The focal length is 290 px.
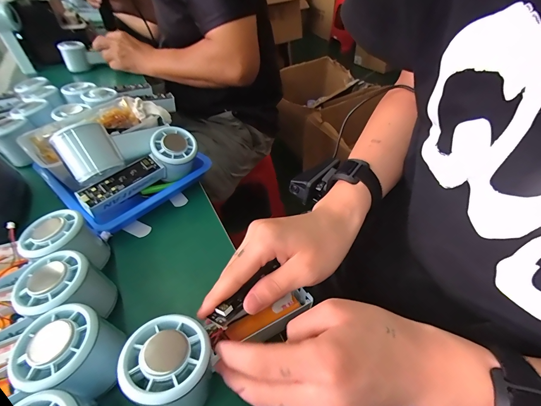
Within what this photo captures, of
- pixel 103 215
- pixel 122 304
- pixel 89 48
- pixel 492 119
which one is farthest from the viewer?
pixel 89 48

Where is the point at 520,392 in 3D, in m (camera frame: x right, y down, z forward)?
(0.150, 0.114, 0.169)

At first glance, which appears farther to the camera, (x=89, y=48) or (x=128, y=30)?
(x=128, y=30)

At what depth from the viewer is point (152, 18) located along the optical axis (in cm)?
93.5

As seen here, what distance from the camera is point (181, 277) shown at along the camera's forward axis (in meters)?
0.310

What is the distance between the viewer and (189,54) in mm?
629

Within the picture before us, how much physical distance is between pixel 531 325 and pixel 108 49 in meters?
0.905

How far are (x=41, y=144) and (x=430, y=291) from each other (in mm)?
480

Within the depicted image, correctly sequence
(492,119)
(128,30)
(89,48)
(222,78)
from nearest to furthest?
(492,119) → (222,78) → (89,48) → (128,30)

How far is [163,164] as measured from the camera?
0.365 metres

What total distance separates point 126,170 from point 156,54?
18.76 inches

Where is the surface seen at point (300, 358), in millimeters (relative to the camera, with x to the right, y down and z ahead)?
(18, 93, 171)

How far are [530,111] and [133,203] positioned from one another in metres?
0.406

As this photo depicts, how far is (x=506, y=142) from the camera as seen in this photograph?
8.05 inches

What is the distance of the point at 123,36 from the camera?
2.347 feet

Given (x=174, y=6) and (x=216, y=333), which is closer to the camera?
(x=216, y=333)

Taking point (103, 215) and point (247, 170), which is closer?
point (103, 215)

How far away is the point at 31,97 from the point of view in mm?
514

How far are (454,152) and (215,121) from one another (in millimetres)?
660

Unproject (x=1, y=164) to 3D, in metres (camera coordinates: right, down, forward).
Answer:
(-0.346, -0.049, 0.373)

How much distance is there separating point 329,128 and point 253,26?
0.599m

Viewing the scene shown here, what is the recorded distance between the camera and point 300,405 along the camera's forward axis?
0.553ft

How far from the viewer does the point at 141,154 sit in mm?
386
